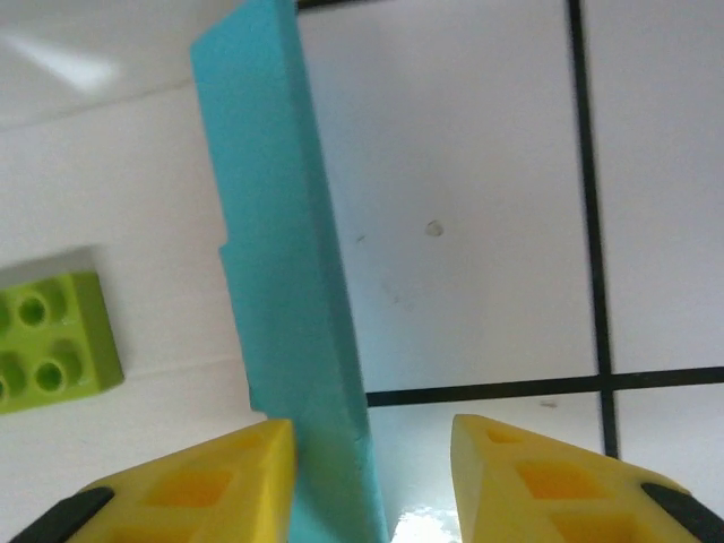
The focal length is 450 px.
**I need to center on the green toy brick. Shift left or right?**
The green toy brick lies to the gripper's left.

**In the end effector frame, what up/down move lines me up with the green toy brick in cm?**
In gripper coordinates, the vertical delta from the gripper's pointing axis to the green toy brick is 0.5 cm up.

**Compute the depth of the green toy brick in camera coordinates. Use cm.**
The depth at the green toy brick is 11.1 cm.

